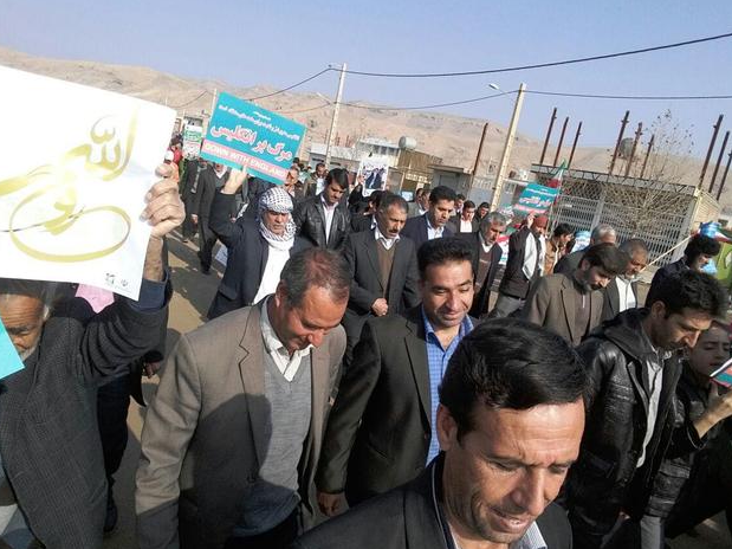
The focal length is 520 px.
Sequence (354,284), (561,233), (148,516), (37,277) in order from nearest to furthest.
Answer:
(37,277), (148,516), (354,284), (561,233)

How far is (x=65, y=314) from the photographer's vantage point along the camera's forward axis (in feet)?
5.62

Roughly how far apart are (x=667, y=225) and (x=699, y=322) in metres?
24.0

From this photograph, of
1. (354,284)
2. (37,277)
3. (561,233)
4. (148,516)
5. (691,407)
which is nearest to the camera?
(37,277)

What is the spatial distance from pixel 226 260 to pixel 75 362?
2.70 meters

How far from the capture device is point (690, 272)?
250 cm

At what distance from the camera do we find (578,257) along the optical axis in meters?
6.11

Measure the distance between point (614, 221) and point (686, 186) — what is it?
3144 millimetres

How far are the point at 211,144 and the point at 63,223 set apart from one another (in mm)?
3800

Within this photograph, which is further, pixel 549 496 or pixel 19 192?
pixel 19 192

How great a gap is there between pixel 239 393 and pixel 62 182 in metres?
0.92

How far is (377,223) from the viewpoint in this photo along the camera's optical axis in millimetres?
4783

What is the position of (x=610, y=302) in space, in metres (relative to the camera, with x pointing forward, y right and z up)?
(4.77, 2.26, -0.26)

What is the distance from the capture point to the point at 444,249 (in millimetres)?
2624

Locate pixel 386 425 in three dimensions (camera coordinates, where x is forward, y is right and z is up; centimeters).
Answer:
(237, 9, -70)

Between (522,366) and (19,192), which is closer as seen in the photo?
(522,366)

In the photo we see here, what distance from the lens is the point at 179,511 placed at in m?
1.99

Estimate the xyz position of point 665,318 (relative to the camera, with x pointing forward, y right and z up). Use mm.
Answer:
(2530, 1469, -218)

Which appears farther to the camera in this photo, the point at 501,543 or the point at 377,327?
the point at 377,327

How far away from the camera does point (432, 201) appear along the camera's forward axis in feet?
19.5

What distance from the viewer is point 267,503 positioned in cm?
212

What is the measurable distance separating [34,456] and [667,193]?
84.7 feet

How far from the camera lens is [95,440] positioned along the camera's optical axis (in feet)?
5.82
